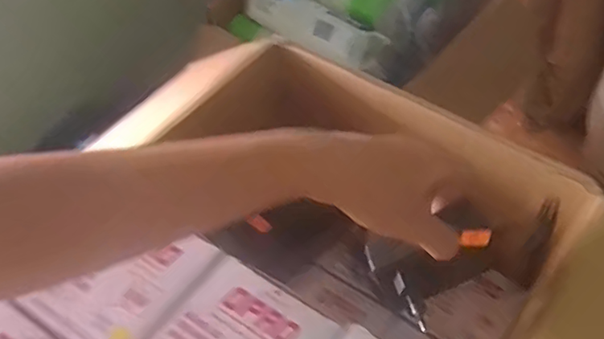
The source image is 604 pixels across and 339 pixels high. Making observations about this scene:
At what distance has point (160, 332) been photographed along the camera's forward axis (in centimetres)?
38.4

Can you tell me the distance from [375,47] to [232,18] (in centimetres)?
28.2

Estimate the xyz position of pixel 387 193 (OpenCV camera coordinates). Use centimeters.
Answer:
(5.5, 1.5, 35.5)

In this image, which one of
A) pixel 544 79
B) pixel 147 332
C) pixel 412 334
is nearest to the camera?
pixel 147 332

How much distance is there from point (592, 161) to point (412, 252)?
3.889 feet

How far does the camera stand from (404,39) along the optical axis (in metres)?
1.027

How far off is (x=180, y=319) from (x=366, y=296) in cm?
23.0

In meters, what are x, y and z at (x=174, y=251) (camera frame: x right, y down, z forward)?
(-0.089, 0.058, 0.417)

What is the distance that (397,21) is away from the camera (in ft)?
3.309

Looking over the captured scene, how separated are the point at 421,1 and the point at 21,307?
0.889 m

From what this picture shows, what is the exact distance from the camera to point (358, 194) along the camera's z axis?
35.5 cm

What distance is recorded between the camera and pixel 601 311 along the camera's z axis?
37.7 centimetres

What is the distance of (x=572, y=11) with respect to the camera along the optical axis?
1609mm

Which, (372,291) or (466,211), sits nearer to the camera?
(466,211)

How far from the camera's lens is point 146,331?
1.264ft

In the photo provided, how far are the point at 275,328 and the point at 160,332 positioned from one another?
74mm

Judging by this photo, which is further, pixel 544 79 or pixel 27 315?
pixel 544 79

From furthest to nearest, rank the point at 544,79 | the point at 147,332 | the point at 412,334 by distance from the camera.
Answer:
1. the point at 544,79
2. the point at 412,334
3. the point at 147,332

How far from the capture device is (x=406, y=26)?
1013mm

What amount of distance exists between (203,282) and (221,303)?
0.020 metres

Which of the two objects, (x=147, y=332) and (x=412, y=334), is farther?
(x=412, y=334)

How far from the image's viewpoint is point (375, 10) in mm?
1020

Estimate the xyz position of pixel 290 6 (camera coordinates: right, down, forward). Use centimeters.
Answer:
(-1.8, -29.7, 102.6)
